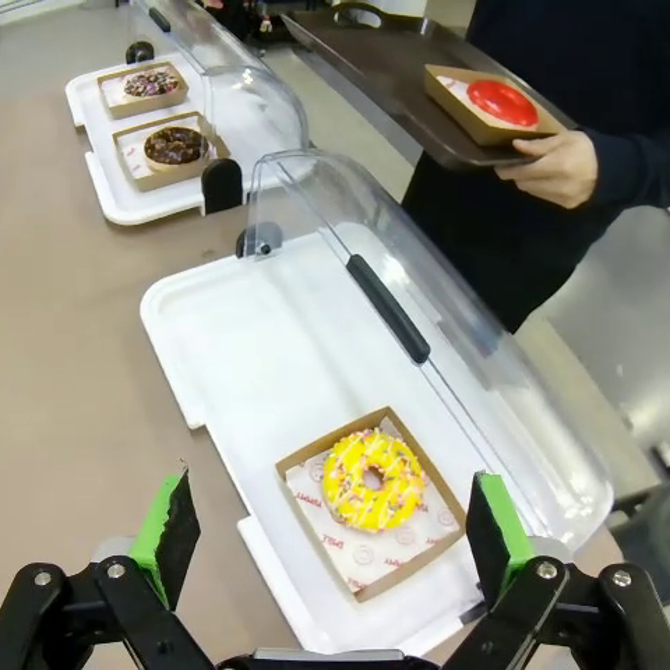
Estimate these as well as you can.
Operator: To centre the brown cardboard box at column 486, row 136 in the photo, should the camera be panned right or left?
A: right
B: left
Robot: A: right
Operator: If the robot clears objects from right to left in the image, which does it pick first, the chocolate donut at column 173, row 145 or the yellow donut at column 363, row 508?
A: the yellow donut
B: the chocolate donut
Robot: A: the yellow donut
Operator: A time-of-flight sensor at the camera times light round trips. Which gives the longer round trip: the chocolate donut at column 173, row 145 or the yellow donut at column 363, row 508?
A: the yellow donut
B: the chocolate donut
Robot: B: the chocolate donut
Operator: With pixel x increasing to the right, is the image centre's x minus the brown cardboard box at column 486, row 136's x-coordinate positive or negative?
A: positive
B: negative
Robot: B: negative
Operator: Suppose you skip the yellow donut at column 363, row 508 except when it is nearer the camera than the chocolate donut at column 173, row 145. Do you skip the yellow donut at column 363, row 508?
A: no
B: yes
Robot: A: no
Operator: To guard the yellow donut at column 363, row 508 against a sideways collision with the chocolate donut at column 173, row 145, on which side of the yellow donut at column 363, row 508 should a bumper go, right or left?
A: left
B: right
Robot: A: left
